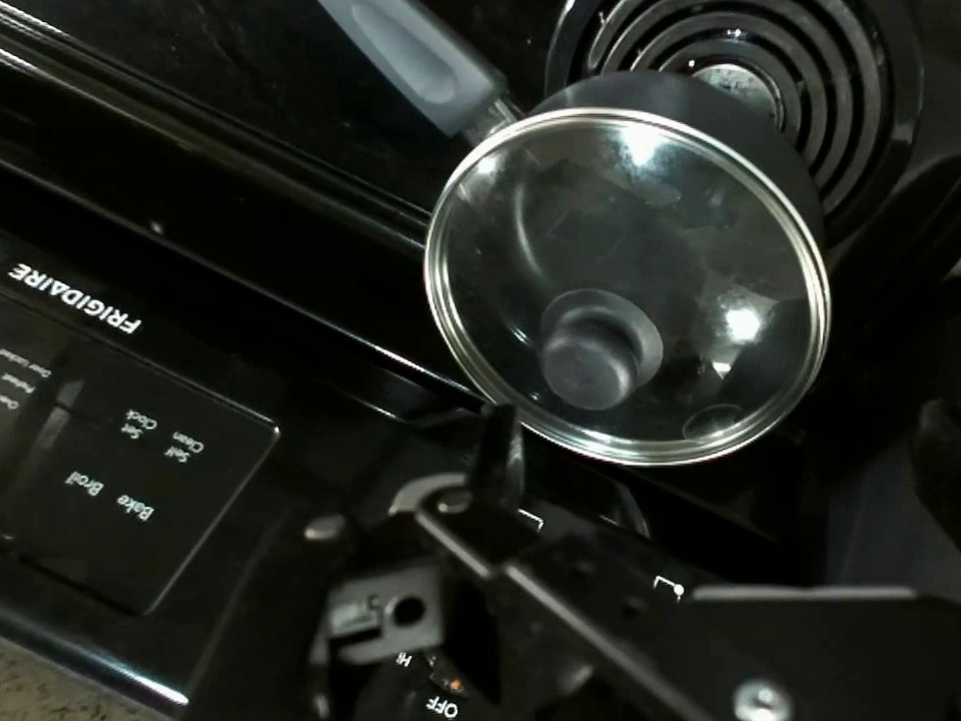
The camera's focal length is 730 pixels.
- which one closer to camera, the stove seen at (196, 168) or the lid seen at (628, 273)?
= lid
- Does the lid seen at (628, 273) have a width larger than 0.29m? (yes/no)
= No.
